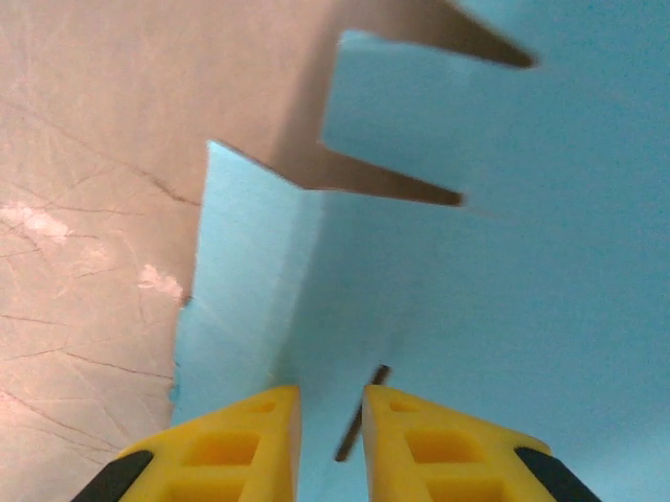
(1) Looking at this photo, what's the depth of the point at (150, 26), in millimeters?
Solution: 80
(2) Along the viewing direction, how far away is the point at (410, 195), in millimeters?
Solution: 109
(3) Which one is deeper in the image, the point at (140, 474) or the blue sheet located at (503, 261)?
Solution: blue sheet located at (503, 261)
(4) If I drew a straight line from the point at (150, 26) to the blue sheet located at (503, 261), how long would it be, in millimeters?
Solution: 106
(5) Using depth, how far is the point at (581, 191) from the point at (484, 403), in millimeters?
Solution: 77
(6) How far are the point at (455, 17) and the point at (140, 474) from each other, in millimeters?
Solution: 108
